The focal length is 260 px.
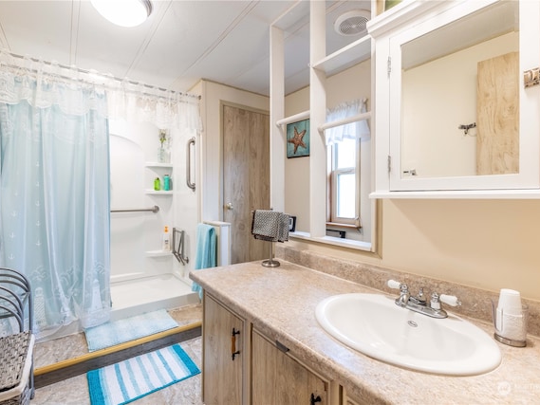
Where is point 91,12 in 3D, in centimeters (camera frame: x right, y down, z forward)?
(-106, -113, 150)

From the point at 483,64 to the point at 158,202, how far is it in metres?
3.25

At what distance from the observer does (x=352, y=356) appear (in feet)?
2.11

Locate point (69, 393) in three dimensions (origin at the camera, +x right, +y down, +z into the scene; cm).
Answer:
(-118, 113, 150)

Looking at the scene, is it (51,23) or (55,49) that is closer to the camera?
(51,23)

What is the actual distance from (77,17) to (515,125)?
221cm

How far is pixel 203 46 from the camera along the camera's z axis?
189 cm

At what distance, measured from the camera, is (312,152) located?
1393mm

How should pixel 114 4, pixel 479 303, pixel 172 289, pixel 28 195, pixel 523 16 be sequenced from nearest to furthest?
pixel 523 16 → pixel 479 303 → pixel 114 4 → pixel 28 195 → pixel 172 289

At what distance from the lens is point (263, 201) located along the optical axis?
2.84 meters

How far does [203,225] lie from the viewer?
7.90ft

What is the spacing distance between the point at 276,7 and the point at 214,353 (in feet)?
6.27

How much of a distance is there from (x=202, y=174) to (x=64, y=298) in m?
1.48

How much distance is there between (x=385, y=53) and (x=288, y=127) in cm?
169

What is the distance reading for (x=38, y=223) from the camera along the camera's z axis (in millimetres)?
1892

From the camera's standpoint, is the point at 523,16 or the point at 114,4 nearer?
the point at 523,16

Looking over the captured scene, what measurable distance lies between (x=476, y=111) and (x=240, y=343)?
116 cm

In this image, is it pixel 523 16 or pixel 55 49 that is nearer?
pixel 523 16

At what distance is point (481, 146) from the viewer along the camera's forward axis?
0.81 metres

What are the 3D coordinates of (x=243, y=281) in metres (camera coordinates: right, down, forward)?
(-0.12, 0.36, 1.18)

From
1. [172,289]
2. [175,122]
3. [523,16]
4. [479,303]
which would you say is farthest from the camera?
[172,289]

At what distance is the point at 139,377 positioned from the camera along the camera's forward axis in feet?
5.41

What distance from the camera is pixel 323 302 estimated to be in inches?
36.4
